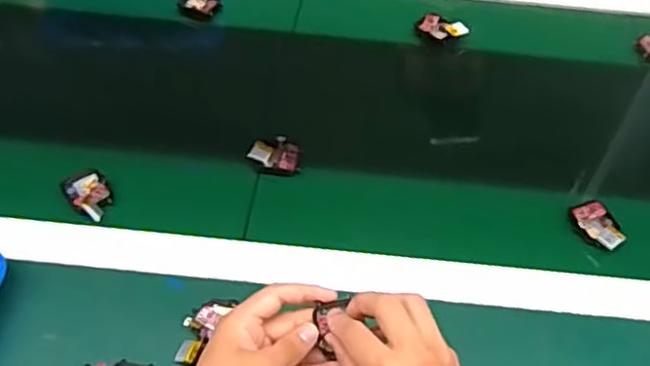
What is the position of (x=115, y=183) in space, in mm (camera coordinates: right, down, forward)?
(-196, 3, 624)

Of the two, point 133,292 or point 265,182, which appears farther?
point 265,182

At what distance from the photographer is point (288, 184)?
0.623m

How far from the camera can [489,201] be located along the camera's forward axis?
618mm

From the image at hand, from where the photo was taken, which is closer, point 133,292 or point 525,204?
point 133,292

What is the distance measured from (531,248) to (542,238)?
0.045ft

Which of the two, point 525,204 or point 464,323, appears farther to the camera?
point 525,204

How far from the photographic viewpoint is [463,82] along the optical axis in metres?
1.222

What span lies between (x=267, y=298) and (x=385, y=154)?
2.352 feet

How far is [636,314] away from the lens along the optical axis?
0.510 m

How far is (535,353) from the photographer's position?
1.655 feet

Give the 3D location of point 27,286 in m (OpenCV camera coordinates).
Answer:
(-0.238, 0.086, 0.527)

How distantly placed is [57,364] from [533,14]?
0.673 meters

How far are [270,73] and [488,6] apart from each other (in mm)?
328

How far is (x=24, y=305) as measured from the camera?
52.2cm

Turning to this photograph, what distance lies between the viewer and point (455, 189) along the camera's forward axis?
24.67 inches

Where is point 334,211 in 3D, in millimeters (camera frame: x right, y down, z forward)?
(11, 30, 627)

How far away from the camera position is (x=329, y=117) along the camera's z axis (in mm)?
1053

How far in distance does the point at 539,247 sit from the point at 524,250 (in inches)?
0.56

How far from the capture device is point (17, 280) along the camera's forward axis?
527 mm

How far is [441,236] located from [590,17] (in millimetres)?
370
